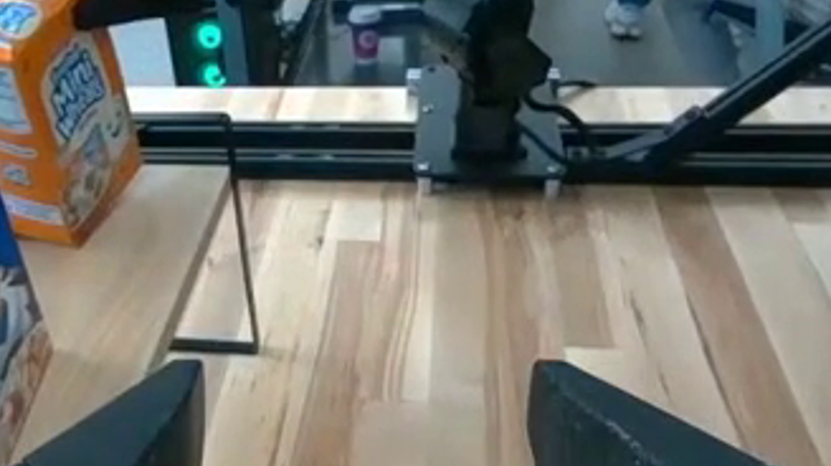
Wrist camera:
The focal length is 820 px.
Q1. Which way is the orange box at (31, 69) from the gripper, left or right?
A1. Left.

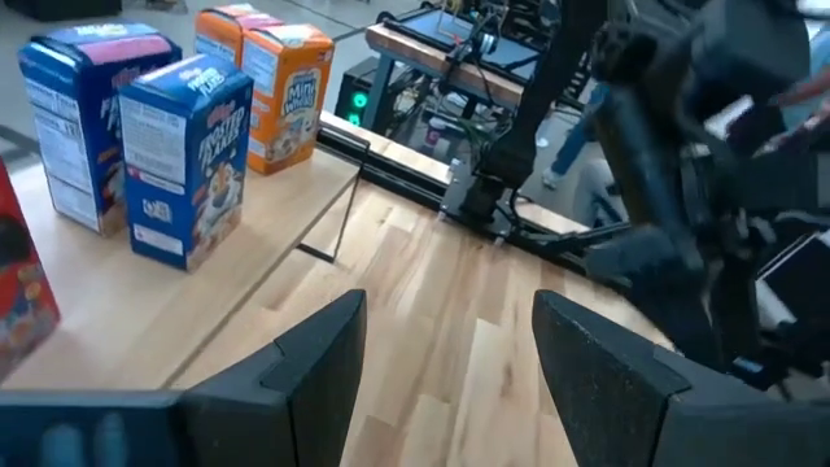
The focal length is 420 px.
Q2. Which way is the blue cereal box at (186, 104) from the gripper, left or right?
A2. Left.

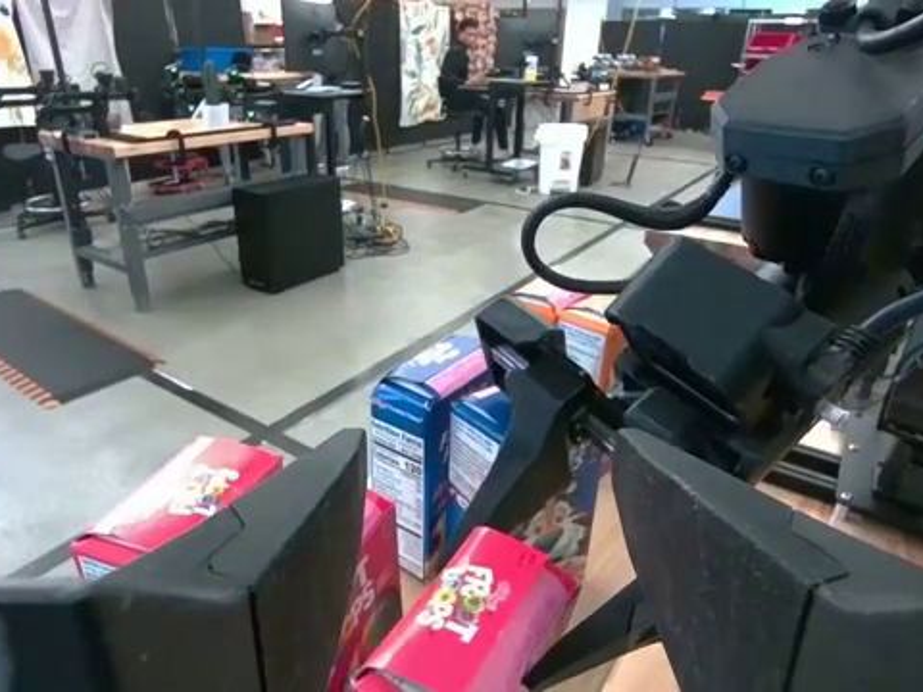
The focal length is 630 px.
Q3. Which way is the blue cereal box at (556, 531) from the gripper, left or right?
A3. Right.

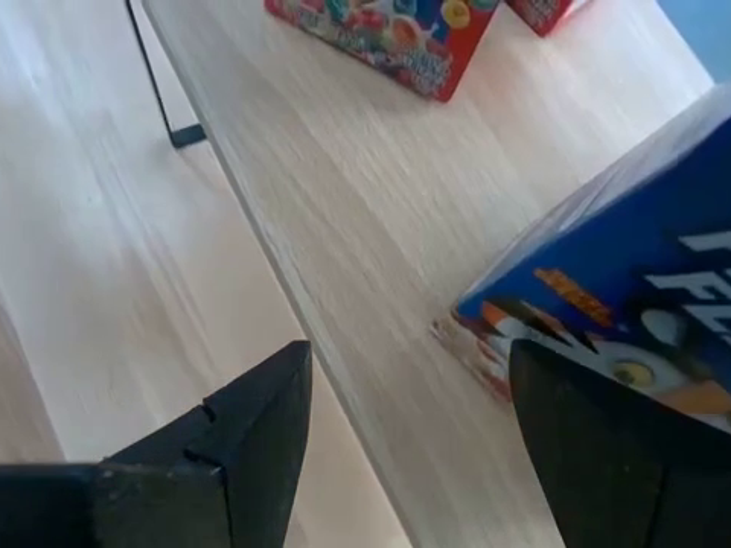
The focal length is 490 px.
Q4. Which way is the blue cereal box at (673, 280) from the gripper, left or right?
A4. Right.

